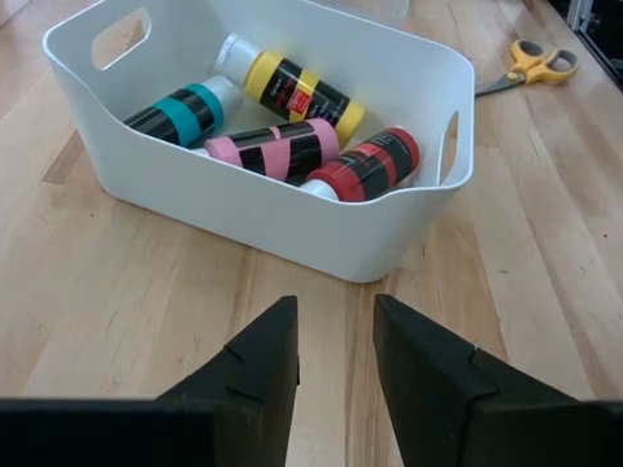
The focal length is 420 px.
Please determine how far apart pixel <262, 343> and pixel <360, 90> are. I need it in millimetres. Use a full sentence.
The Euclidean distance from pixel <262, 343> to pixel <360, 90> measures 235 mm.
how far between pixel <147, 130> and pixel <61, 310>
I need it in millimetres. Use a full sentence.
Going straight from pixel <147, 130> to pixel <61, 310> covers 102 mm.
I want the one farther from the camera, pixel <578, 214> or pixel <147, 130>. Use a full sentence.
From the camera's viewpoint, the farther of pixel <578, 214> and pixel <147, 130> is pixel <578, 214>.
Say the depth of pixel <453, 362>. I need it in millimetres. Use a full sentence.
As far as I can tell, pixel <453, 362> is 70 mm from the camera.
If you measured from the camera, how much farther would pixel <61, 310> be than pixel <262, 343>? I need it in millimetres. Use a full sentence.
Pixel <61, 310> is farther from the camera than pixel <262, 343> by 108 mm.
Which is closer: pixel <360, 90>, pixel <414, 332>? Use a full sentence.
Of pixel <414, 332> and pixel <360, 90>, the one nearer the lens is pixel <414, 332>.
